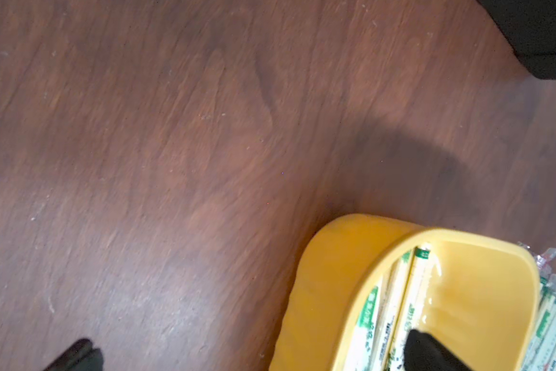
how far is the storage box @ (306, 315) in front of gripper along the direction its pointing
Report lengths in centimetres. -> 6.0 cm.
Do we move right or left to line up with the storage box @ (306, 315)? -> Right.
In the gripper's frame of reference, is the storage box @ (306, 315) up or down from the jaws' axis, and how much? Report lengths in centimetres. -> Down: 6.4 cm.
